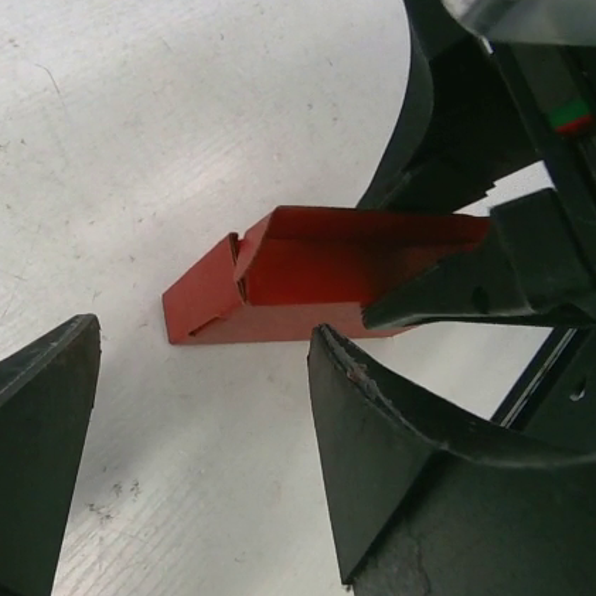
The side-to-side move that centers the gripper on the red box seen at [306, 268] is 0.035 m to the right.
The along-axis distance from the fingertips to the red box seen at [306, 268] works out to 0.048 m.
